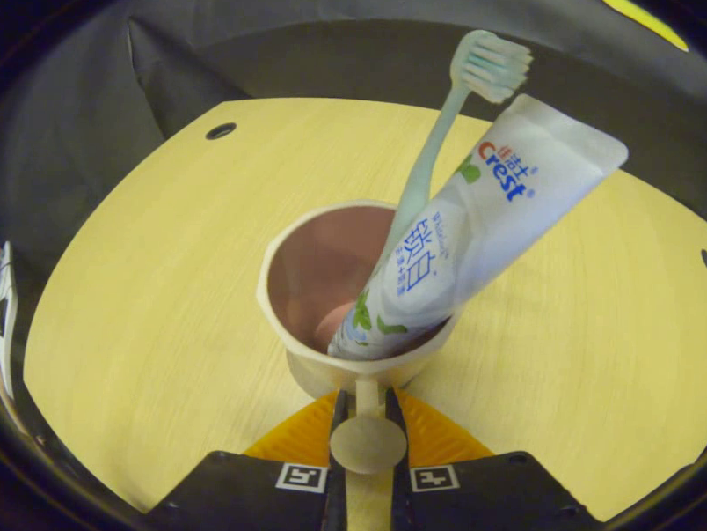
farther object (the surface at 258,262 | the surface at 256,159): The surface at 256,159.
d(the surface at 256,159, the surface at 458,143): 26.7 centimeters.
range to the surface at 332,422: 9.2 centimeters.
est. distance the surface at 258,262 to the surface at 332,422: 17.8 centimeters.
